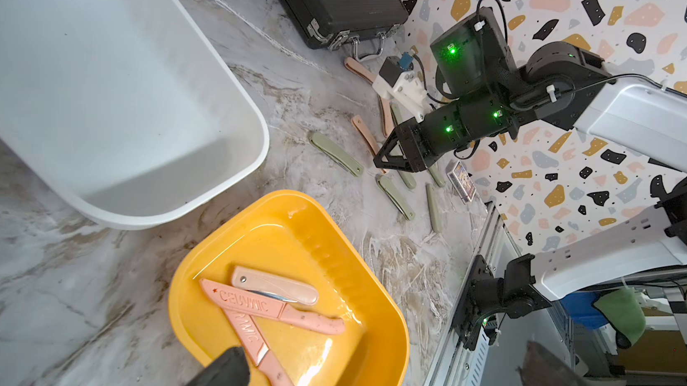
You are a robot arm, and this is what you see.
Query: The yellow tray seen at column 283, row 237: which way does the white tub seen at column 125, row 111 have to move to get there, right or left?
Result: right
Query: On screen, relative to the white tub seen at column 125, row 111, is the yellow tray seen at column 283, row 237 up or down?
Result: down
